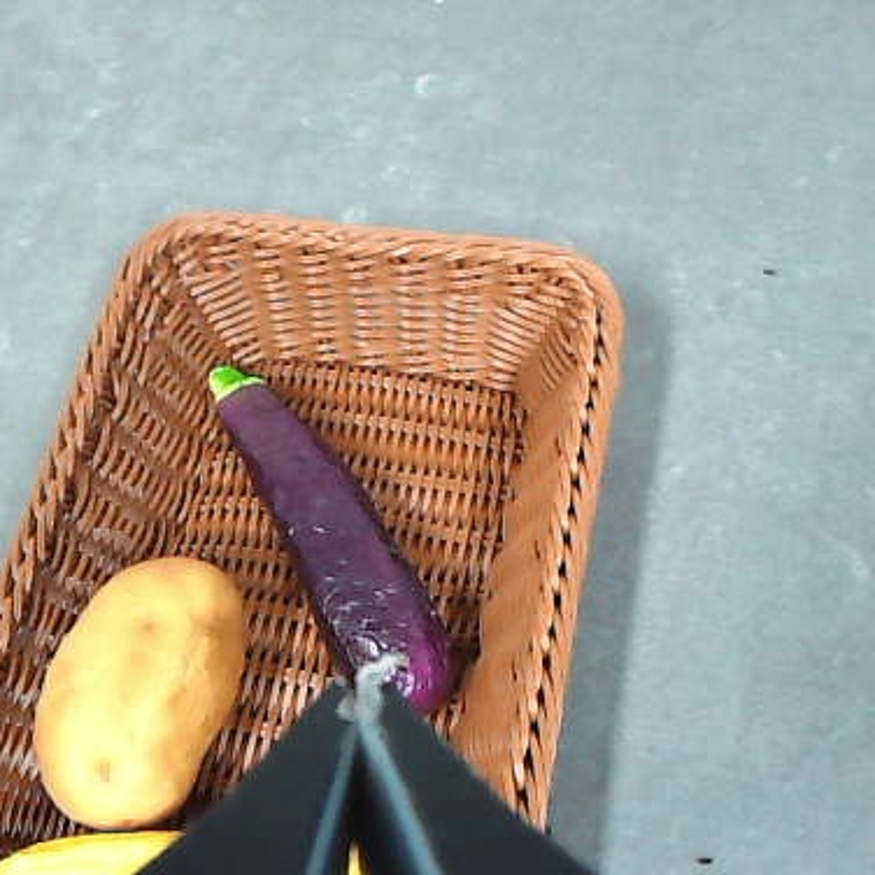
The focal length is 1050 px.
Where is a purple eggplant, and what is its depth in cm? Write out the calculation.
Pixel: (371, 606)
Edges: (292, 555), (375, 513)
Span in the image = sqrt((375 - 292)**2 + (555 - 513)**2) = 93 px
Real span ~ 3.3 cm
Depth = focal length * real span / span in the image = 1050 * 3.3 / 93 = 37.3 cm
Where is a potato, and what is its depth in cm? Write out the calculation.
Pixel: (145, 676)
Edges: (74, 818), (202, 562)
Span in the image = sqrt((202 - 74)**2 + (818 - 562)**2) = 286 px
Real span ~ 9.0 cm
Depth = focal length * real span / span in the image = 1050 * 9.0 / 286 = 33.0 cm
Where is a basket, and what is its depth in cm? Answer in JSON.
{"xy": [450, 361], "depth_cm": 42.7}
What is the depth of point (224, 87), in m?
0.53
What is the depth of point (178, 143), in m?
0.51
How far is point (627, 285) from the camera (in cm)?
45.1
